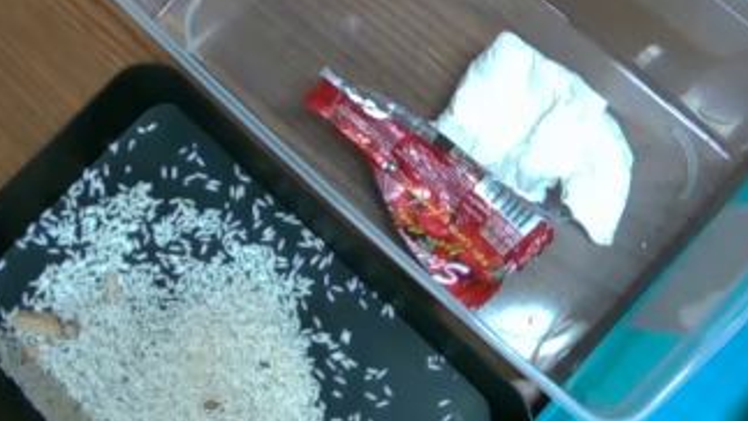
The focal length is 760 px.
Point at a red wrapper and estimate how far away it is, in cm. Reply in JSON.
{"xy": [478, 232], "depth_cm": 36.2}
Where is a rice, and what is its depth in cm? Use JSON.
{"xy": [174, 385], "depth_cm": 39.5}
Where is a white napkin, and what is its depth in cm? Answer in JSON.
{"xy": [524, 119], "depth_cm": 37.2}
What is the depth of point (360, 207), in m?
0.40
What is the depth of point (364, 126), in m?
0.37
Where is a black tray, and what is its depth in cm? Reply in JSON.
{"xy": [149, 114], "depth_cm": 42.0}
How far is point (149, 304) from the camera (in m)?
0.40
